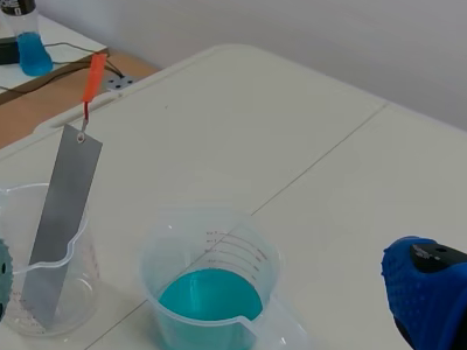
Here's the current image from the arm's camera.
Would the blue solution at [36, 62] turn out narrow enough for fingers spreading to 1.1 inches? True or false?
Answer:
false
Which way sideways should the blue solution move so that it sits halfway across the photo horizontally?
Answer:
right
